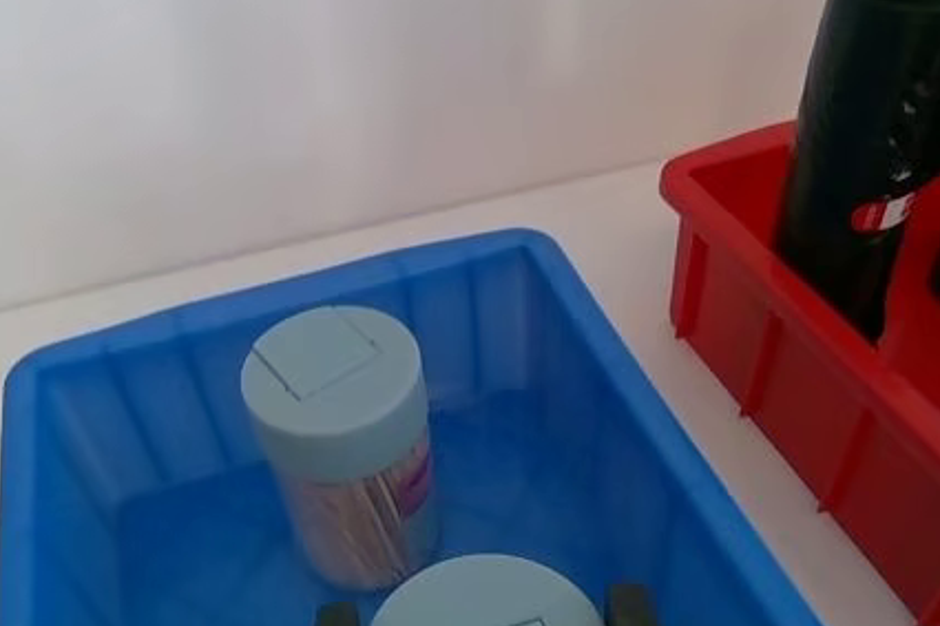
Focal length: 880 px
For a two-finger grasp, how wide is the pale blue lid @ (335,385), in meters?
Approximately 0.045 m.
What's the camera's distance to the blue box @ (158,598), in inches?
Maybe 10.7 in.
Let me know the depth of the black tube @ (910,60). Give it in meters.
The camera is 0.223 m from the black tube @ (910,60).
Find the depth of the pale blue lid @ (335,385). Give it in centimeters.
Around 22.4 cm.
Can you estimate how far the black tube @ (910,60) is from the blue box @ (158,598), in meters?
They're about 0.264 m apart.
